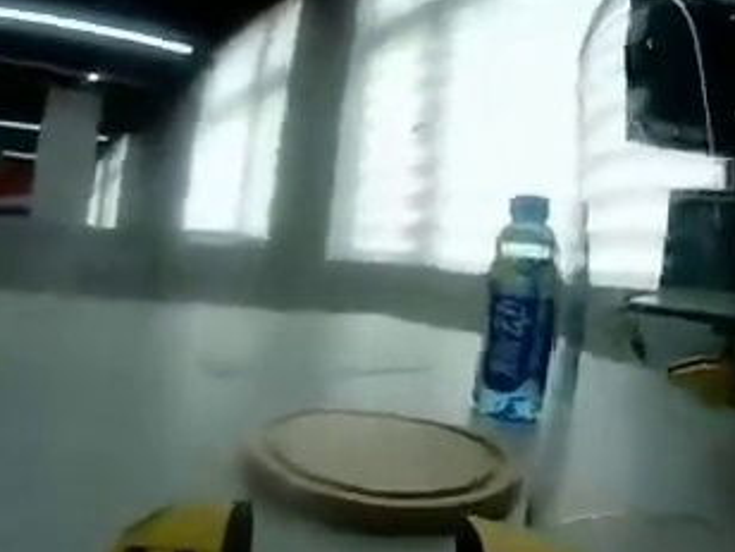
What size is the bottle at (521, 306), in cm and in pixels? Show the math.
Real size ≈ 21.3 cm
Edge pixels: (507, 418), (535, 197)
Size in pixels = √((535 - 507)² + (418 - 197)²) = 223 px
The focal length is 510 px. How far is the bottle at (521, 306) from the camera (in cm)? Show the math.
Distance from the camera = focal length × real size / size in pixels = 510 × 21.3 / 223 = 48.7 cm
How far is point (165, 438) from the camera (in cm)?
34.1
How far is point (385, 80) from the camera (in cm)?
216.9
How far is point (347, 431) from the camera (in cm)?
34.6
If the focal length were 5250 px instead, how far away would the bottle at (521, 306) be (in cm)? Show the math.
Distance from the camera = focal length × real size / size in pixels = 5250 × 21.3 / 223 = 501.5 cm
